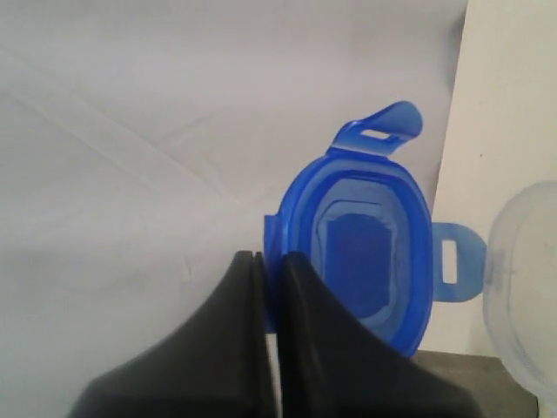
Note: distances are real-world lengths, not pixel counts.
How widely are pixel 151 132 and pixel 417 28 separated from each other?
0.941 ft

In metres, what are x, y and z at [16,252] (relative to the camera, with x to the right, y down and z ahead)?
(-0.219, 0.053, 0.365)

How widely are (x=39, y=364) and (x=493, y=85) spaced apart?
0.48 m

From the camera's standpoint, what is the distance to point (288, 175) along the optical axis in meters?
0.42

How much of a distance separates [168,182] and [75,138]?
85mm

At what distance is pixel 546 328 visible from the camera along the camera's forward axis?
341mm

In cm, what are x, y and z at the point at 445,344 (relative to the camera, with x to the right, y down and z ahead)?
(17.6, 16.2, 45.2)

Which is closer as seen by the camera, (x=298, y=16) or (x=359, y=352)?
(x=359, y=352)

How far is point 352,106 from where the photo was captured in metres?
0.43

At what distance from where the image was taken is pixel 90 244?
38.1 centimetres

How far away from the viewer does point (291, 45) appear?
41.3 cm

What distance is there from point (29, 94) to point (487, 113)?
1.327 ft

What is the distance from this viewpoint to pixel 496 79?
0.40m

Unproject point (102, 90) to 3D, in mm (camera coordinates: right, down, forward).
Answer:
(-150, -86, 372)

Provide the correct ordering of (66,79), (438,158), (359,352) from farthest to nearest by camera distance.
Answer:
1. (438,158)
2. (66,79)
3. (359,352)

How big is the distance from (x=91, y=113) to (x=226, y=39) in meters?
0.14

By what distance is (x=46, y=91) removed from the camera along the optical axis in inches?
14.17

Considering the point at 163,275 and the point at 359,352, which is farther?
the point at 163,275

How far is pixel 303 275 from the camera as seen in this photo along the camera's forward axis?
0.342 ft

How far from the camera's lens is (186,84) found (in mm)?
390

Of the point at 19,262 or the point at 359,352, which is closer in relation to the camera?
the point at 359,352

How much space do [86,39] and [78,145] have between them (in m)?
0.09

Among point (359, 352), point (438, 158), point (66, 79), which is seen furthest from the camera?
point (438, 158)
